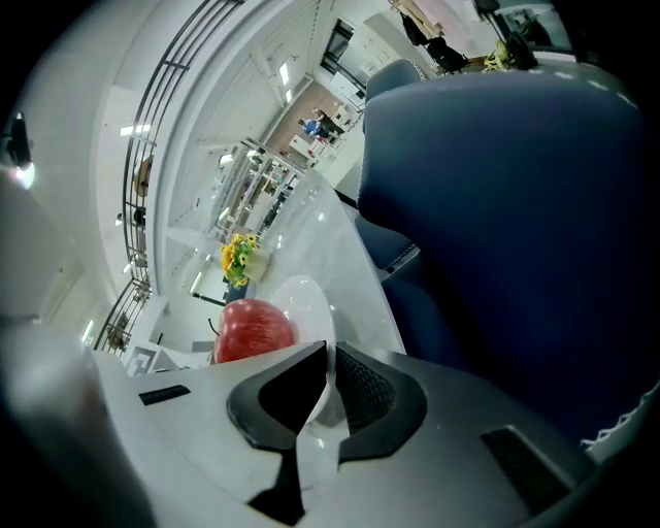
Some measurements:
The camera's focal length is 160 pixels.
Prompt: Estimate the camera's range to the apple at <251, 331>. In cm, please. Leave out the unit.
Response: 13.0

Prompt: how far past point <225, 335> is point <244, 174>, depth-wise
In cm, please. Leave out the unit.
Response: 211.8

Prompt: How far into the scene is point <243, 174>, counting from the camera? In cm, please. Leave out the unit.
Response: 224.2

Prompt: what depth is point <369, 358> at
In cm, please. Leave out the unit.
Response: 7.8

Prompt: So how far is point <243, 174> from the apple at <251, 331>? In cm, please. Leave out the unit.
Response: 303.5

Prompt: Point <225, 234> is how far from the camera? In cm, please. Leave out the unit.
Response: 276.3

Prompt: the depth at point <375, 383>? In cm, please. Leave out the unit.
Response: 6.3

Prompt: Work out how far point <344, 344> is from the camera's viewpoint. In cm, please. Leave out the unit.
Response: 9.8

